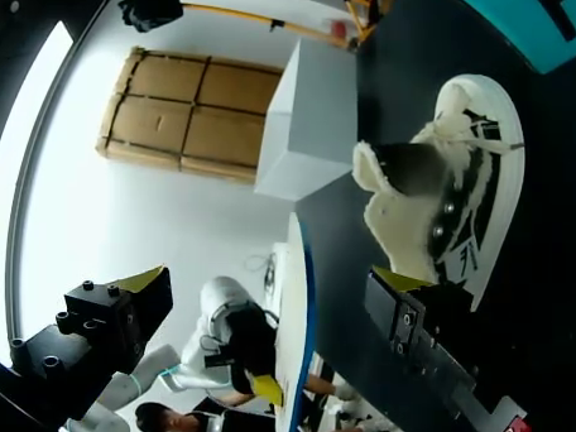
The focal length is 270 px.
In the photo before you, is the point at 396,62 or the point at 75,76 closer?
the point at 396,62

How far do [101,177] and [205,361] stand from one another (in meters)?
1.64

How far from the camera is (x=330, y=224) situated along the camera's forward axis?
1.895 ft

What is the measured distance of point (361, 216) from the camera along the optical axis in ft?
1.49

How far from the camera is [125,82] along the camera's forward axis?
1.38 m

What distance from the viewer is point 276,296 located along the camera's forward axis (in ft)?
4.60

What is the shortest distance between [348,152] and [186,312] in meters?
1.44

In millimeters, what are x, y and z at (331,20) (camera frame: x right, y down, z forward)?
(413, -1667, 1842)

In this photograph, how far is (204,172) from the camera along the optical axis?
1.52 meters

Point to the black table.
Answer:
(572, 297)

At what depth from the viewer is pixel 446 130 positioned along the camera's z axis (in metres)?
0.17

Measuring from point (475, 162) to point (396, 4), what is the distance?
41.2 cm

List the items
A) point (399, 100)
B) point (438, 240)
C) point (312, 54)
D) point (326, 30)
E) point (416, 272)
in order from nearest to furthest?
point (438, 240) < point (416, 272) < point (399, 100) < point (312, 54) < point (326, 30)

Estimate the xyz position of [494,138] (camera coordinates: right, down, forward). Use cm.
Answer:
(16.4, -5.3, 15.7)

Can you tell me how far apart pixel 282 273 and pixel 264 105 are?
103.0 centimetres

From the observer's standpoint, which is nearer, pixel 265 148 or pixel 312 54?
pixel 312 54

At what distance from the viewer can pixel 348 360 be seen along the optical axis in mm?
393

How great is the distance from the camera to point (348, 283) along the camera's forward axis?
1.501 ft
